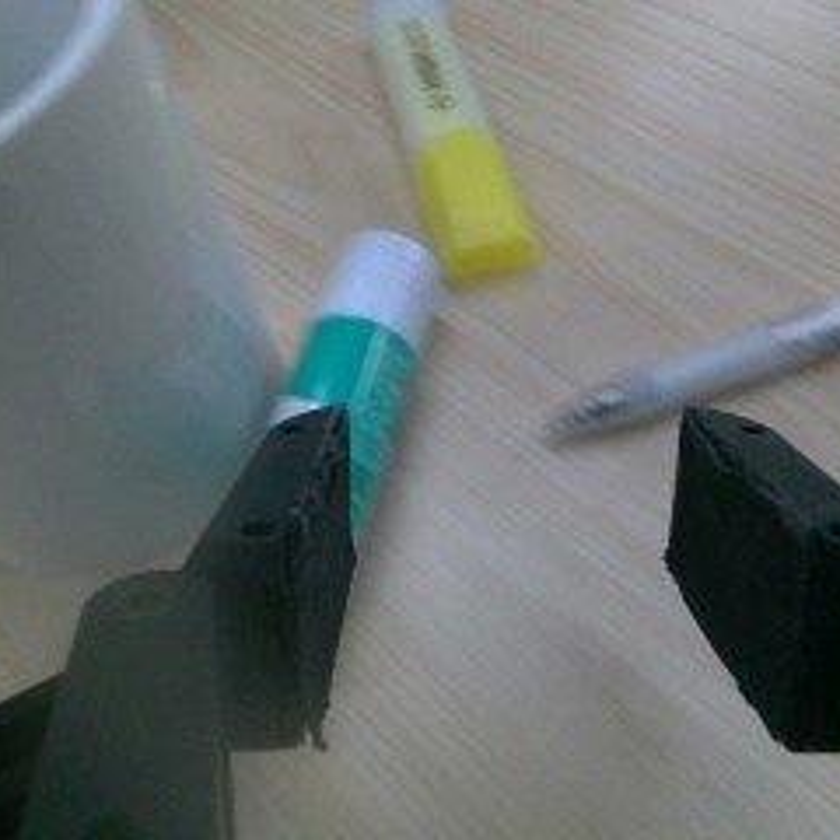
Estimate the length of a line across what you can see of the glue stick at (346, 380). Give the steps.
Real size ≈ 2.6 cm
Opposite edges: (294, 363), (410, 401)
Apparent size = √((410 - 294)² + (401 - 363)²) = 122 px
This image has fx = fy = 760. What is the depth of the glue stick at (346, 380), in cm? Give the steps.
Depth = focal length · real size / apparent size = 760 · 2.6 / 122 = 16.2 cm
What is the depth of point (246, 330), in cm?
15.6
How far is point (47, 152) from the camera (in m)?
0.094
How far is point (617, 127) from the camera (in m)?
0.224
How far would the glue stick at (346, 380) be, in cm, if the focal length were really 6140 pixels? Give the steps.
Depth = focal length · real size / apparent size = 6140 · 2.6 / 122 = 130.9 cm
